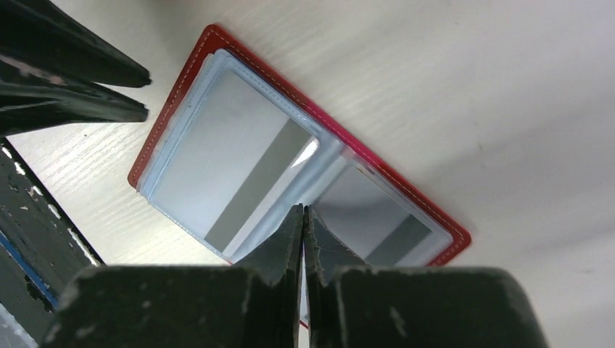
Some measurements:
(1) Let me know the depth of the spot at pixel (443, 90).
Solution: 132 millimetres
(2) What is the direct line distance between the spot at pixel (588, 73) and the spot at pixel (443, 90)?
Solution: 51 millimetres
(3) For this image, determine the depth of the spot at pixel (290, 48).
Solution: 140 millimetres
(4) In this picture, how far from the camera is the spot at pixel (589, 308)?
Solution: 147 millimetres
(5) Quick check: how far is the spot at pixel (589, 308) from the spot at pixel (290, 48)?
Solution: 185 millimetres
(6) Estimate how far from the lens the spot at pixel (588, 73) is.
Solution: 118 millimetres
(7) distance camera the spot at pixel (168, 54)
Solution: 154 millimetres
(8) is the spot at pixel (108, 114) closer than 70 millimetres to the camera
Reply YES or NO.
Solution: NO
